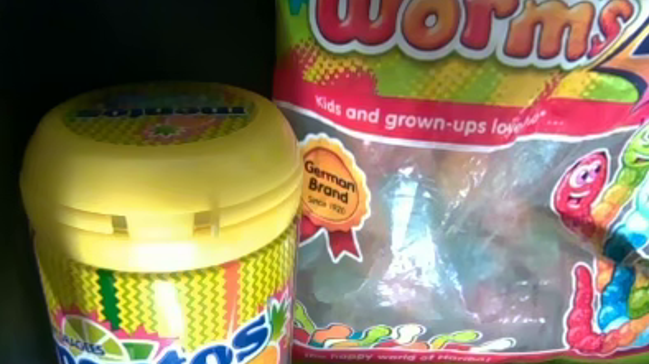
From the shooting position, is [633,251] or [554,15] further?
[633,251]

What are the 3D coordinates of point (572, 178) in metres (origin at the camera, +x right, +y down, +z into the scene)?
(0.060, 0.000, 0.139)

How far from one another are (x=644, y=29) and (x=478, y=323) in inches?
3.07

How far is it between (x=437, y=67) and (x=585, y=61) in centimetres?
3.2

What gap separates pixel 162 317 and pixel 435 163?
66 mm

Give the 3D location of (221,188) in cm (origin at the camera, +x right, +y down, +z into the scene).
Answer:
(-1.7, 0.1, 8.9)

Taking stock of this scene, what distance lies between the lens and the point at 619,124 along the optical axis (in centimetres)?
13.5

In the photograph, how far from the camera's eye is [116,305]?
0.296 ft

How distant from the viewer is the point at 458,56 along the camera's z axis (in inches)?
4.42

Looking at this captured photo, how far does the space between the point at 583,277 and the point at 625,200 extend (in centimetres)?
2.3

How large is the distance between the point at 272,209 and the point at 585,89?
2.94 inches

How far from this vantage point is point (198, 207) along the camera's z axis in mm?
87

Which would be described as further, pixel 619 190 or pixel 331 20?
pixel 619 190

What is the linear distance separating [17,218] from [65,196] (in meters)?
0.023

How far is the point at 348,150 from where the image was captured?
12.0 cm

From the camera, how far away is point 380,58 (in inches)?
4.43

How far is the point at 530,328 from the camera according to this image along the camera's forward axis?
0.499 feet

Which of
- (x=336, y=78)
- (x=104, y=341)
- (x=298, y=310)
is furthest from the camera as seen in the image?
(x=298, y=310)

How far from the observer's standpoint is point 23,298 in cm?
10.1

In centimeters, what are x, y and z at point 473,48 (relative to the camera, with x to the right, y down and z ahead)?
(2.9, -2.6, 11.2)

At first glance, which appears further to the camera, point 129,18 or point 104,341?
point 129,18

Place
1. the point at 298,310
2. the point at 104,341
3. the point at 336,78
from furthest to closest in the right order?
1. the point at 298,310
2. the point at 336,78
3. the point at 104,341

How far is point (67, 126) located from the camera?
0.091 meters
